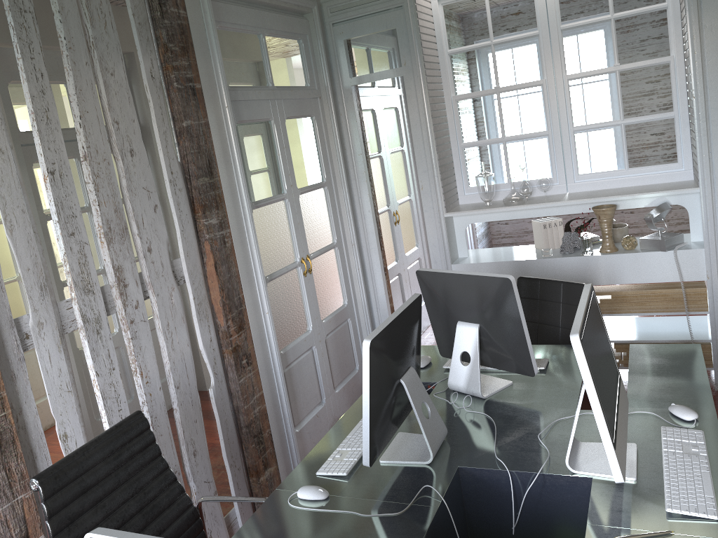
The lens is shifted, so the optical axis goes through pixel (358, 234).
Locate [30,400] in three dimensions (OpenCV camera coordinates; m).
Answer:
(-1.10, 0.55, 2.07)

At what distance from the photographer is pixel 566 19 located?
388 centimetres

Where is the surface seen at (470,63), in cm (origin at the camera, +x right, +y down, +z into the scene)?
(75, -115, 417)

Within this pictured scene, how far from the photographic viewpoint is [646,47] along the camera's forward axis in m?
3.73

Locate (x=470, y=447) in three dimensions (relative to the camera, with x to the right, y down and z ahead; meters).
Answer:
(0.37, 0.71, 2.06)

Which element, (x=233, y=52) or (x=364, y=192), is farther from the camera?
(x=364, y=192)

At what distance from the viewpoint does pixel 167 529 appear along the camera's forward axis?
2.01 meters

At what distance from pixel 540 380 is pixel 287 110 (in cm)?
216

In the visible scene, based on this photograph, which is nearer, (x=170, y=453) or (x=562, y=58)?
(x=170, y=453)

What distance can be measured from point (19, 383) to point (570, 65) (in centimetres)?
346

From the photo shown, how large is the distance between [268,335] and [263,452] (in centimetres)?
59

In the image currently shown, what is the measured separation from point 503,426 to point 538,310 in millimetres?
1197

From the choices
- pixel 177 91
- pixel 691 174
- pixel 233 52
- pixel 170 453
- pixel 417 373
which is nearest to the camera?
pixel 417 373

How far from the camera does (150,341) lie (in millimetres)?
2576

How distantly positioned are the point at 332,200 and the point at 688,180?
2211 millimetres

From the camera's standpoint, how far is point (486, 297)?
2331 mm

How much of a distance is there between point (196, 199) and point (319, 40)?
5.49 feet

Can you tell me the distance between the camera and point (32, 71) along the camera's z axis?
218 cm

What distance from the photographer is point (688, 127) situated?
370 cm

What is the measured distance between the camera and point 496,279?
2277mm

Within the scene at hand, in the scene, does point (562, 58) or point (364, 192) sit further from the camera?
point (364, 192)

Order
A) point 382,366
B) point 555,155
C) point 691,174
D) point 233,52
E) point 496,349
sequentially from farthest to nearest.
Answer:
point 555,155 > point 691,174 > point 233,52 > point 496,349 > point 382,366

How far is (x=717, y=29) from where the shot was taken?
10.7 ft
